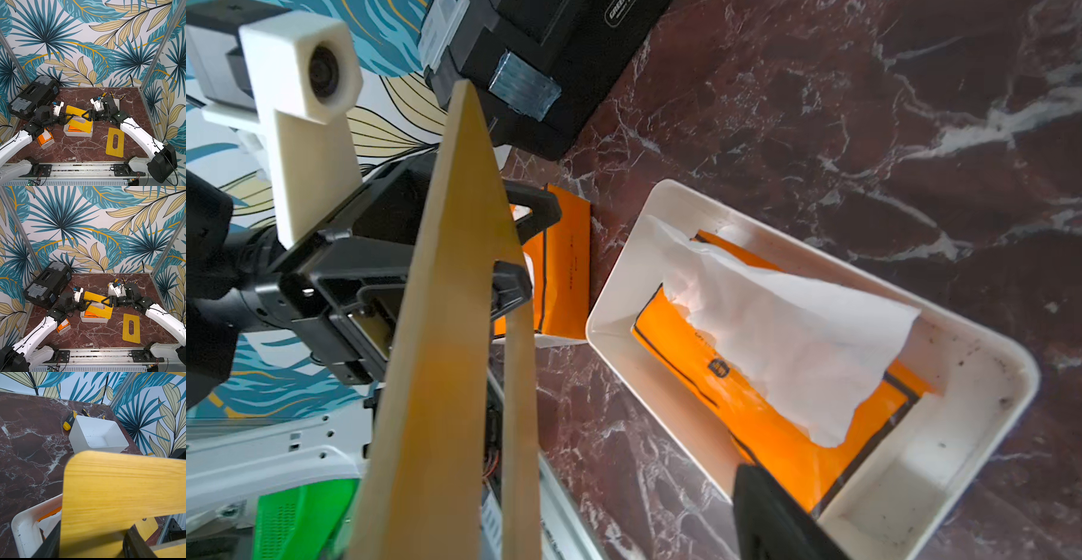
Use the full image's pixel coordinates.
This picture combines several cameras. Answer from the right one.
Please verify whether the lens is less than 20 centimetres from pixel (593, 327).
No

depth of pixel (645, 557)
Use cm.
35.9 centimetres, roughly.

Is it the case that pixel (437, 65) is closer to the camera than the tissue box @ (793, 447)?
No

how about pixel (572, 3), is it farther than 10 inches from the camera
Yes

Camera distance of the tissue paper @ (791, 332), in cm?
Depth: 22.9 centimetres.

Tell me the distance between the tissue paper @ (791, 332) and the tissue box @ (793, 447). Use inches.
I get 2.1 inches.

